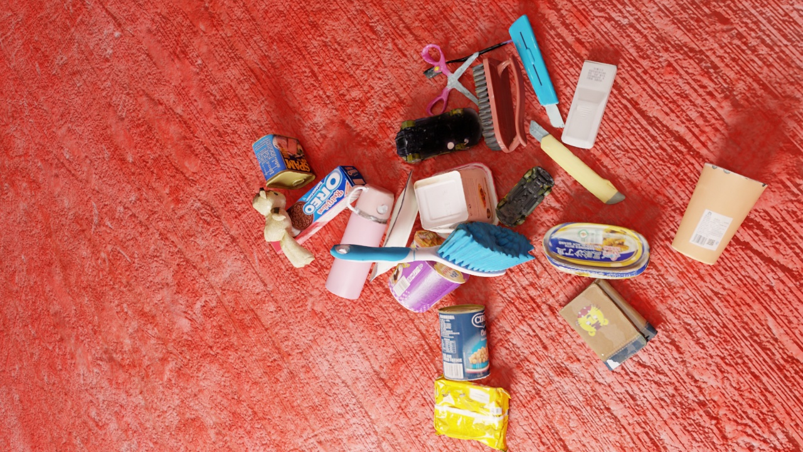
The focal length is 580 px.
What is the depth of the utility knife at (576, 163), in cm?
87.1
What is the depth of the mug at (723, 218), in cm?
77.0
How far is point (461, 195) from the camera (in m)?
0.84
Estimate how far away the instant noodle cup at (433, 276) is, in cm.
93.8
